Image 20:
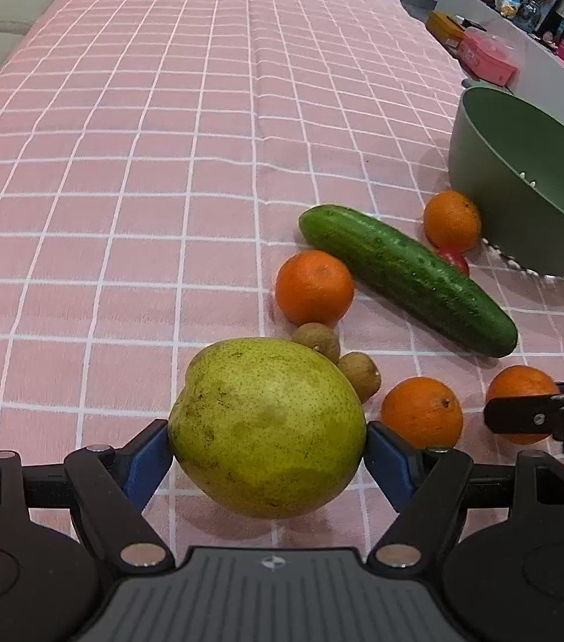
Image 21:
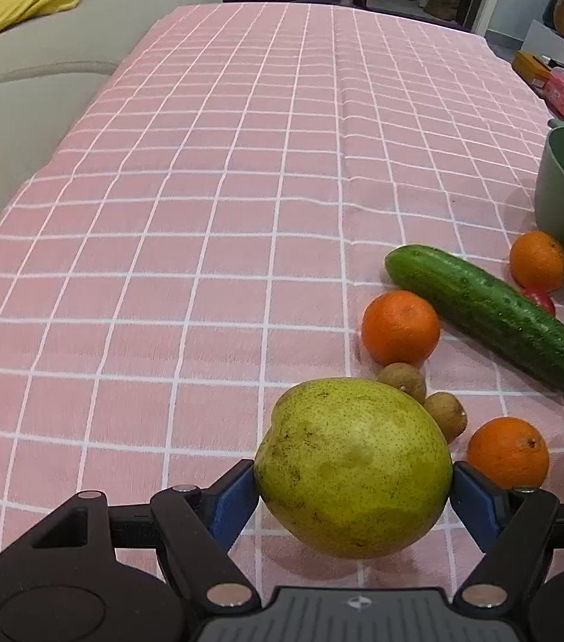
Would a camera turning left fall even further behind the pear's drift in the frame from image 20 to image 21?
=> yes
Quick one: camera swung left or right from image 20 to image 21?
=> left
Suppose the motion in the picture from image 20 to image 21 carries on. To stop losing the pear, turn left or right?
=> right
